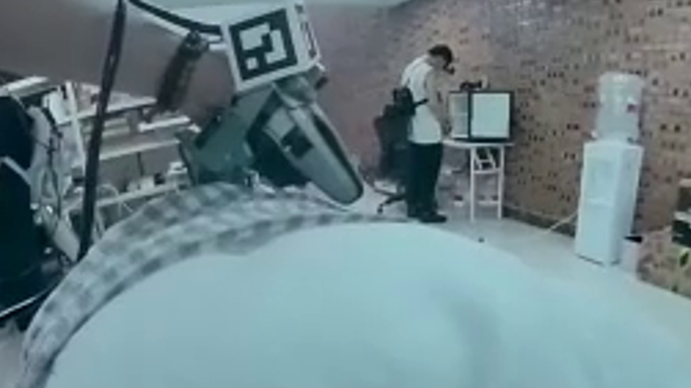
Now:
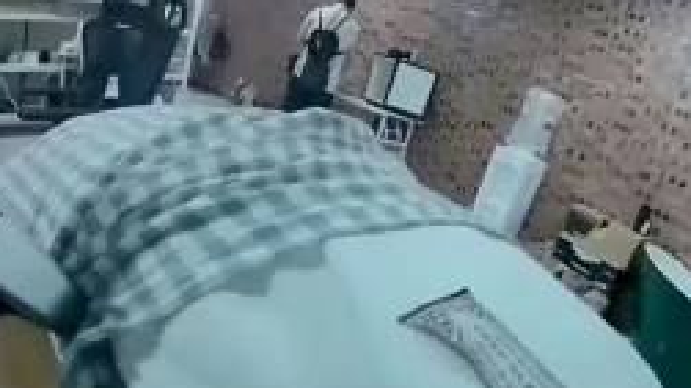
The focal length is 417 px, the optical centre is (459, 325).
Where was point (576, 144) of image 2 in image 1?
[668, 117]
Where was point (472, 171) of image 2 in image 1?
[571, 177]
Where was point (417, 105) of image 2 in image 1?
[501, 129]
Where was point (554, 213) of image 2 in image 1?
[665, 195]
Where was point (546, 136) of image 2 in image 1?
[633, 118]
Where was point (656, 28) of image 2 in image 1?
out of view
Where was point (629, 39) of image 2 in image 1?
out of view
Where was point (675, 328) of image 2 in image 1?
out of view
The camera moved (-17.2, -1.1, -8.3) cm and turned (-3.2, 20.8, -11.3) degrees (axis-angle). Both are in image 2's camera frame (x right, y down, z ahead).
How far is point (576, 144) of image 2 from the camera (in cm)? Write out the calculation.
In image 1: (668, 117)
Lens distortion: too large to triangulate
Depth by eye ≈ 315.0 cm
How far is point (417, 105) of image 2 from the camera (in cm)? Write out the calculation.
In image 1: (501, 129)
Lens distortion: too large to triangulate
Depth by eye ≈ 370.9 cm
